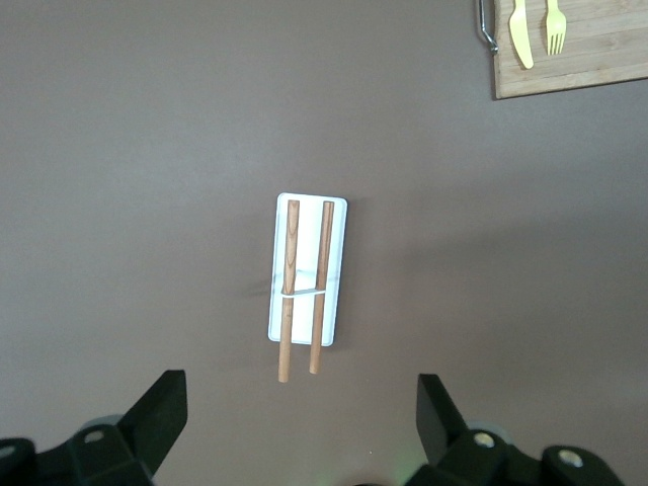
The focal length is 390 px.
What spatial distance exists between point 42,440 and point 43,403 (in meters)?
0.07

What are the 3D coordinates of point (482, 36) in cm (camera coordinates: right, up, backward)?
(22.3, 30.2, -55.8)

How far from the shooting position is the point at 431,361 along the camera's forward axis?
0.65m

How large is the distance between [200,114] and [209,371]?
41.0cm

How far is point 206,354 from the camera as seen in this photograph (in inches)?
25.49

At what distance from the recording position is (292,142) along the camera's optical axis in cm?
58.8

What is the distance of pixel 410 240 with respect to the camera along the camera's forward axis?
0.61 metres

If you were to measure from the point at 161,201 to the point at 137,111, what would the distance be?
137mm

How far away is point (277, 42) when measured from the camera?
1.848 ft

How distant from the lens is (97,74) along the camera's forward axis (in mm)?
573

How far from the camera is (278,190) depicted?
600mm

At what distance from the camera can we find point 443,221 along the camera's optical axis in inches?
23.83

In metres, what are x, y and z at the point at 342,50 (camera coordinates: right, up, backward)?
(0.023, 0.285, -0.564)

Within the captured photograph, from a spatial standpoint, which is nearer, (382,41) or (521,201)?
(382,41)

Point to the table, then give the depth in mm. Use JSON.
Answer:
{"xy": [302, 405], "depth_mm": 662}

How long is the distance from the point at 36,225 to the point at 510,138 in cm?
74.3

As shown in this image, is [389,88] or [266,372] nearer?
[389,88]
